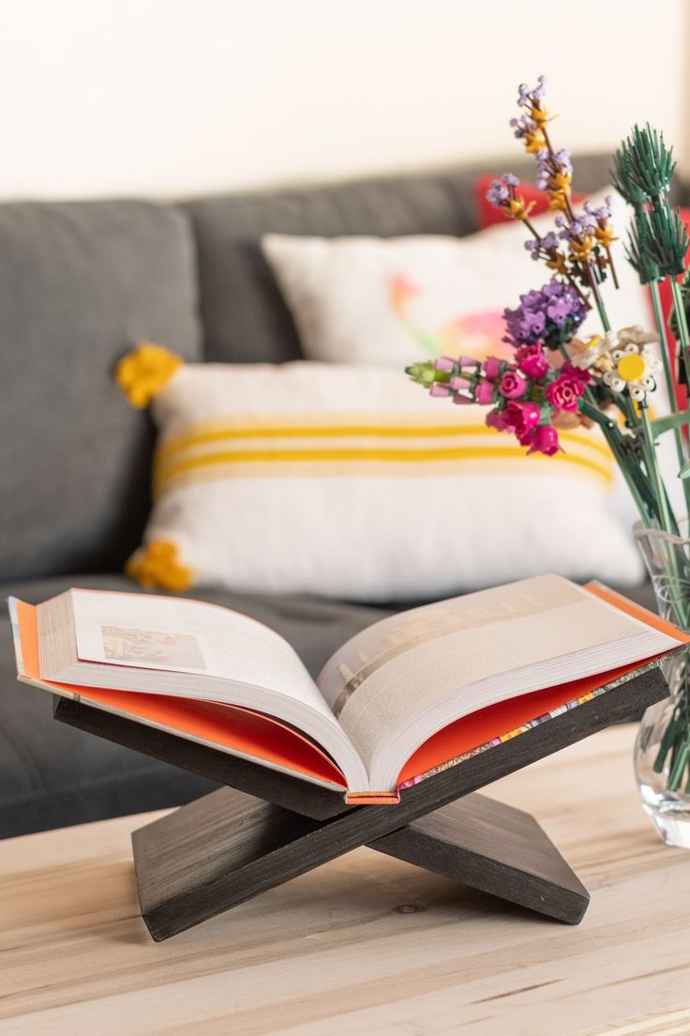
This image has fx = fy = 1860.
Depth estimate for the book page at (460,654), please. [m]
1.142
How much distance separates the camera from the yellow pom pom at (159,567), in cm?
179.3
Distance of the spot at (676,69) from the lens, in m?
2.338
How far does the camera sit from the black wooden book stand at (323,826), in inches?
43.8
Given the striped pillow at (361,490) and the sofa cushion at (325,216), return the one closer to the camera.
striped pillow
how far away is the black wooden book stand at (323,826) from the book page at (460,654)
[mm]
134
